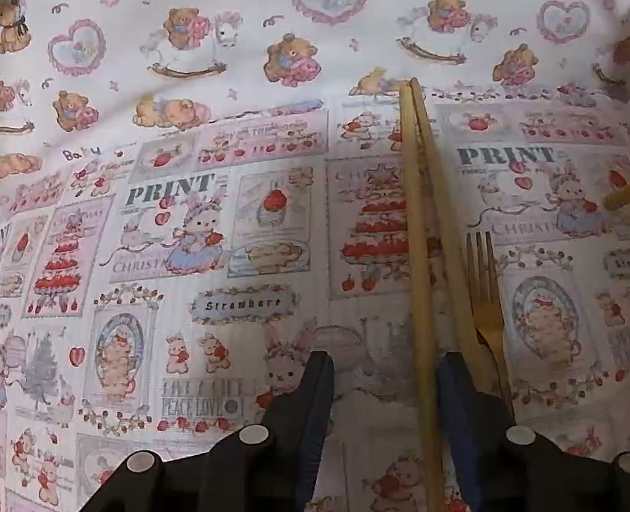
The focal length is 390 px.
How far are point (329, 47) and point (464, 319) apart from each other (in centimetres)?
15.0

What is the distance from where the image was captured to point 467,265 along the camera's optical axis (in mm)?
140

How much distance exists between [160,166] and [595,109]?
265 mm

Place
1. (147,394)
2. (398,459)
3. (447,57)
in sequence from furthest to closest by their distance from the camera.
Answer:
(447,57)
(147,394)
(398,459)

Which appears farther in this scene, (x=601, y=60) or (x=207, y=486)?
(x=601, y=60)

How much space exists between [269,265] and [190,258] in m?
0.039

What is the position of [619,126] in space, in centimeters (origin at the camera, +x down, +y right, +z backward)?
(-8.3, 18.2, -17.1)

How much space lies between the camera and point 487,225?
150mm

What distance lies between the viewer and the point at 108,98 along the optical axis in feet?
0.605

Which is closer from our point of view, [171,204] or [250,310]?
[250,310]

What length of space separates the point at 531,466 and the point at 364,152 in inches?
6.13

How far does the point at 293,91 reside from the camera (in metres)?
0.203

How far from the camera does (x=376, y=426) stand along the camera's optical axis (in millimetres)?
118

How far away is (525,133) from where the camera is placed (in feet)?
0.574

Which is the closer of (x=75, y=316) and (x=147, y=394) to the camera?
(x=147, y=394)

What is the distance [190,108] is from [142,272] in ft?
0.328

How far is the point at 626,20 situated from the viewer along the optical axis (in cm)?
14.1

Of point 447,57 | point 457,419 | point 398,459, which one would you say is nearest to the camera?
point 457,419

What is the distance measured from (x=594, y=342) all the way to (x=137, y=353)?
0.184 m

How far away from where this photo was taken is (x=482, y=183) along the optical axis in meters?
0.162

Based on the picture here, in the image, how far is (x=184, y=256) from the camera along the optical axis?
16.7 cm

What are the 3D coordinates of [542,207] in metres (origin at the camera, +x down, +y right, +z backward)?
(-0.023, 0.102, -0.150)

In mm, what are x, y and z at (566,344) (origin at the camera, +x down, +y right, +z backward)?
(33, 93, -118)
